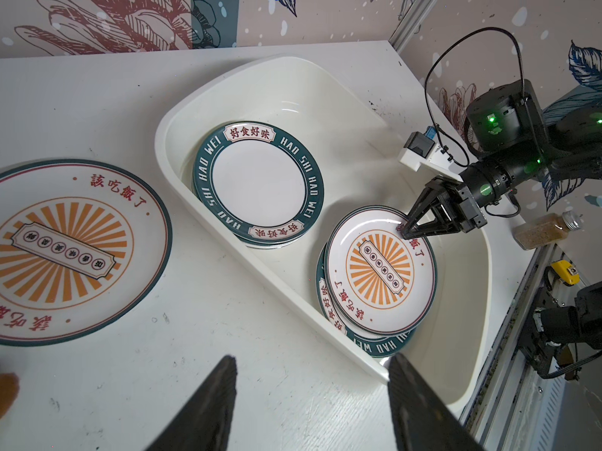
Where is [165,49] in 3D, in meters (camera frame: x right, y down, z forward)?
(-0.230, -0.280, 0.436)

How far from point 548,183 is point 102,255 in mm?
963

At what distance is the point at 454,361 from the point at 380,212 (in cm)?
21.7

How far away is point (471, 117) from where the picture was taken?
31.9 cm

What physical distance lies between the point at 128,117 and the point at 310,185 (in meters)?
0.266

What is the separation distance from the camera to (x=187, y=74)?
0.420 meters

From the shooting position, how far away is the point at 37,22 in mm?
327

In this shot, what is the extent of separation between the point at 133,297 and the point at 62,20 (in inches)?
13.93

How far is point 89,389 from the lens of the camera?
0.241m

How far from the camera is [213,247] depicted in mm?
334

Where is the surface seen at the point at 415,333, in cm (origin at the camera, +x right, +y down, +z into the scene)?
(18.1, 15.9, 39.6)

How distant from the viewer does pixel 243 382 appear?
288 millimetres

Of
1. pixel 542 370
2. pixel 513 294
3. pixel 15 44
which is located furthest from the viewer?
pixel 513 294

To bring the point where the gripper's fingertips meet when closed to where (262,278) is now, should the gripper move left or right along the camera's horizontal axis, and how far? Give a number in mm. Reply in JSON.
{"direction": "left", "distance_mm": 41}

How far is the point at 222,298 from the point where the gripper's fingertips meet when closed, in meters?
0.241

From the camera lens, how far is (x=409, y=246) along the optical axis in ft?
1.331

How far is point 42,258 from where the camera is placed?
26.1 centimetres

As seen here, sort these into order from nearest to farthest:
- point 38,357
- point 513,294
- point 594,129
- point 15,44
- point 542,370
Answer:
point 38,357, point 594,129, point 15,44, point 542,370, point 513,294

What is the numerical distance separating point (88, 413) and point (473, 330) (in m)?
0.453

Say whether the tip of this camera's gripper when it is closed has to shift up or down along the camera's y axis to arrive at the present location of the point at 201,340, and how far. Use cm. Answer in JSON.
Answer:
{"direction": "down", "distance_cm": 6.9}

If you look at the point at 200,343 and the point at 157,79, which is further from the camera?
the point at 157,79

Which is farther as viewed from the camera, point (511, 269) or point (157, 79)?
point (511, 269)

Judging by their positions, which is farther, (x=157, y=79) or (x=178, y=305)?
(x=157, y=79)

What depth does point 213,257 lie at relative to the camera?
328 mm

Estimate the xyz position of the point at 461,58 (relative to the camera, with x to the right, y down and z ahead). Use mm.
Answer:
(453, -443, 688)

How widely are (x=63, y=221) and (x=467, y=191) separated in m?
0.469

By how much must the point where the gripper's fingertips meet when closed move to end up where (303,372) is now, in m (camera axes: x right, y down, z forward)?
(0.000, 0.119, 0.220)
